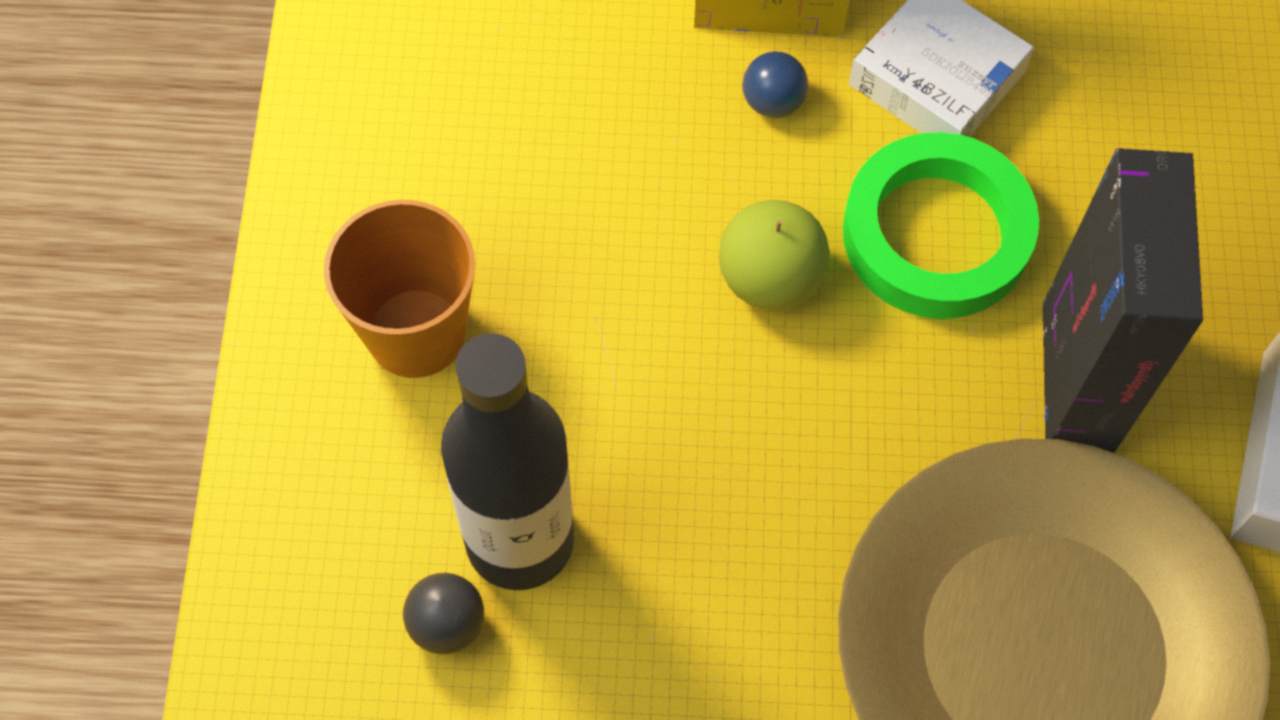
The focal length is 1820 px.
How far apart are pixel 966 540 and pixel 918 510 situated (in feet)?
0.106

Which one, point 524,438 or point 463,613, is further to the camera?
point 463,613

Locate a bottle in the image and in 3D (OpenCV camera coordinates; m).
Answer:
(507, 469), at (-0.061, 0.050, 0.838)

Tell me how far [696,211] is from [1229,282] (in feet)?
1.028

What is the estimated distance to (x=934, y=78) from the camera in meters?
1.083

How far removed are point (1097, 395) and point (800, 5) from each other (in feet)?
1.030

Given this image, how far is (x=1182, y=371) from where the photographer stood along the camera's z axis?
103.7 cm

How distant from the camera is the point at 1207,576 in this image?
0.970m

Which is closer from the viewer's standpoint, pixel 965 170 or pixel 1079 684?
pixel 1079 684

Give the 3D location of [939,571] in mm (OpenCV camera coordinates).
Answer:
(161, 114, 982)

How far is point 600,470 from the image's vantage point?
1010mm

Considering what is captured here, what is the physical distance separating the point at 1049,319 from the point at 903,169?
123 mm

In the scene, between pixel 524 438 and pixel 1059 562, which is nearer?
pixel 524 438

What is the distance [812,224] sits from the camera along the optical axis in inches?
40.01

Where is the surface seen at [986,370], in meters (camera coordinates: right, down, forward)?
(0.197, 0.006, 1.037)

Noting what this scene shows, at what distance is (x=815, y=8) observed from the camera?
110.2 centimetres

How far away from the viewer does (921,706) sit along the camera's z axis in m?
0.949

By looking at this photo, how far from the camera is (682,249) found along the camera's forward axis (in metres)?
1.067
